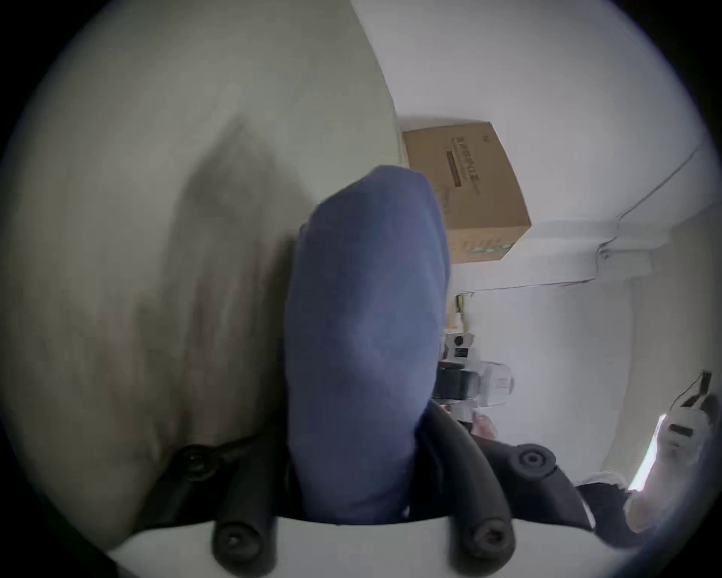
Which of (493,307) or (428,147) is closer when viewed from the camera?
(428,147)

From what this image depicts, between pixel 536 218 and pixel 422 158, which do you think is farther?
pixel 536 218

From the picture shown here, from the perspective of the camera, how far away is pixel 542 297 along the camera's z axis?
275.1cm

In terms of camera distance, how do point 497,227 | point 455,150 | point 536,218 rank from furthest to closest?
point 536,218 > point 455,150 > point 497,227

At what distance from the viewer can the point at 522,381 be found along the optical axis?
2.622 metres

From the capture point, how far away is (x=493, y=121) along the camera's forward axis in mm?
717

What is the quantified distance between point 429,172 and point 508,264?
3008 millimetres

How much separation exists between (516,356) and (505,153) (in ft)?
10.514

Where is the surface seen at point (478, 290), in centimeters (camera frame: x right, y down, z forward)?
(190.3, 0.9, 313.6)

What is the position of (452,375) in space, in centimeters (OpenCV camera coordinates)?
(10.5, 9.8, 21.8)

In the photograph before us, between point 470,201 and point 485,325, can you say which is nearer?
point 470,201

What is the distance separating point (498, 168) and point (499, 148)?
13.8 cm

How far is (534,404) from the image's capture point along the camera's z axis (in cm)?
245.5

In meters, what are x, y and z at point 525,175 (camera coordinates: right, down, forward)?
(1.126, -0.791, 1.046)

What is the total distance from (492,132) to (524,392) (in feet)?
12.038

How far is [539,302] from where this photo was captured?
9.059 ft

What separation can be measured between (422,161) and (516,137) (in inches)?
24.76

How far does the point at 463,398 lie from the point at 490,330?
11.258 ft

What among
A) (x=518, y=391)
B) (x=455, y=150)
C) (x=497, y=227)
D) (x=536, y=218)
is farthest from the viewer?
(x=518, y=391)

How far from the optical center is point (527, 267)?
287.4cm

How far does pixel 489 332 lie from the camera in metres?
2.987

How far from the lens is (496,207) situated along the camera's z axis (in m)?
0.717

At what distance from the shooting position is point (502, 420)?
260.4 centimetres
